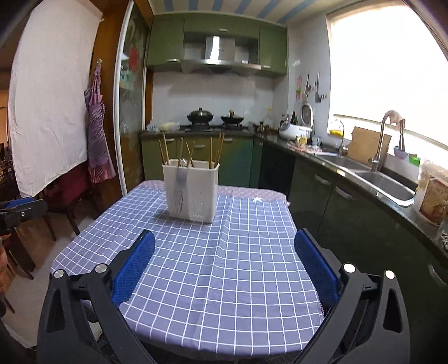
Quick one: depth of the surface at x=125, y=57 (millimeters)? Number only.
1008

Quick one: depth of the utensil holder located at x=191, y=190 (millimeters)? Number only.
434

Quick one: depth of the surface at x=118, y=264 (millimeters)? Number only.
70

